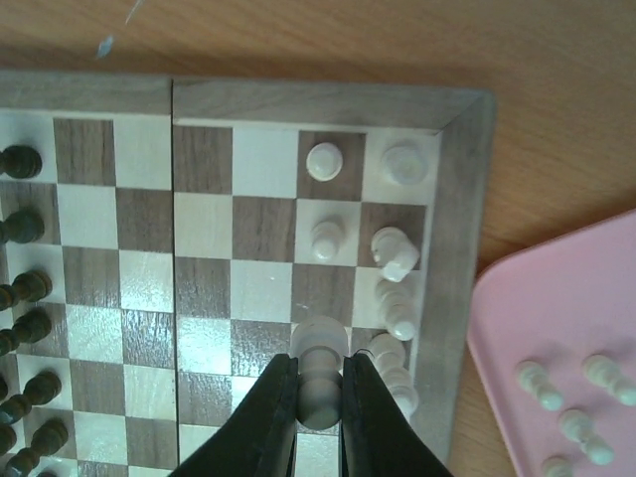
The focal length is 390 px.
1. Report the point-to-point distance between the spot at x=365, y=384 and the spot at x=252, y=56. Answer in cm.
Approximately 17 cm.
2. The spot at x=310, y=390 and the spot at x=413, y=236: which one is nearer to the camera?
the spot at x=310, y=390
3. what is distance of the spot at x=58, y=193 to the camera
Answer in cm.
The spot at x=58, y=193 sits about 19 cm away.
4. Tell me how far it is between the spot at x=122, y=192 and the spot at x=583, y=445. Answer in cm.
Roughly 26 cm in a straight line.
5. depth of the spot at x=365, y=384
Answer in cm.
I'd say 7 cm.
